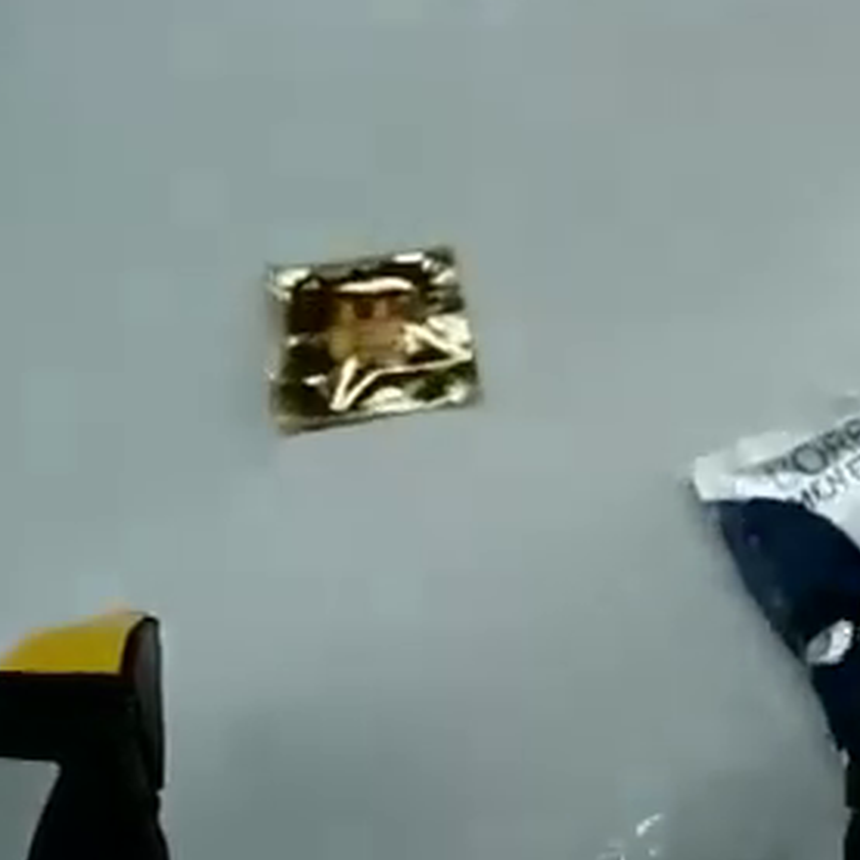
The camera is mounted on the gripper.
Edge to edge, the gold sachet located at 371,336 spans 6.1 cm.
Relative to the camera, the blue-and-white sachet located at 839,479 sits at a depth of 17.8 cm.
